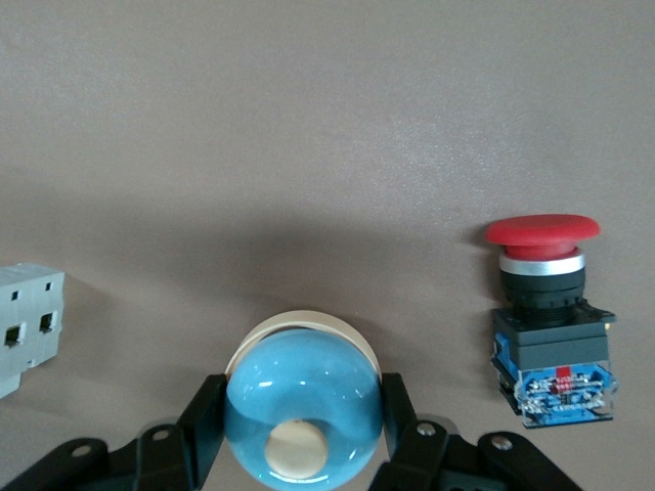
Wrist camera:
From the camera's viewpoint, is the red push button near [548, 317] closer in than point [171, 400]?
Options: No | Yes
Yes
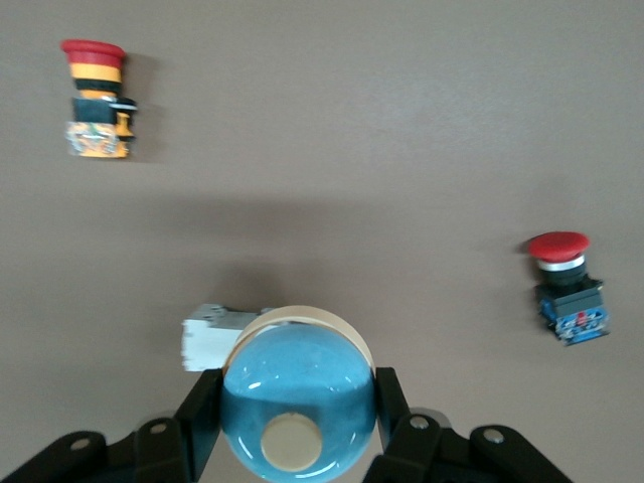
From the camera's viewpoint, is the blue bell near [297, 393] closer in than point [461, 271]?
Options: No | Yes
Yes
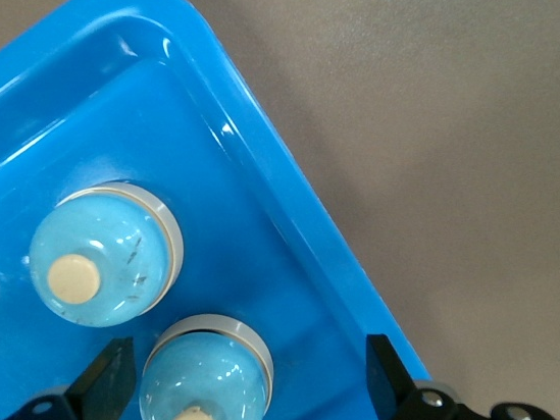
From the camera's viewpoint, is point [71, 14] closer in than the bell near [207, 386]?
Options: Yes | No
Yes
